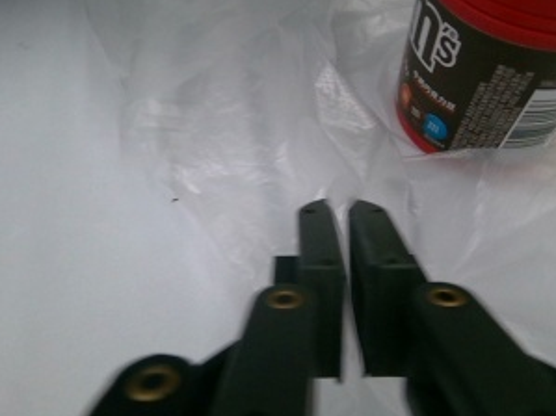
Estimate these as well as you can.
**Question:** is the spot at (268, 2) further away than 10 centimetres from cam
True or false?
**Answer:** true

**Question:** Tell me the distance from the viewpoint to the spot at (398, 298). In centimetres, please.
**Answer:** About 7.5 centimetres from the camera.

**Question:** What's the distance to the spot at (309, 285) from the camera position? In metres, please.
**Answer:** The depth is 0.078 metres.

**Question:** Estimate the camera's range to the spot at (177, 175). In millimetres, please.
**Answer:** Estimated at 166 millimetres.

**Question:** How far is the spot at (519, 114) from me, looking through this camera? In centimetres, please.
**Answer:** Its depth is about 12.9 centimetres.

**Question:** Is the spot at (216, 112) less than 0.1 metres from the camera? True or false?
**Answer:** false

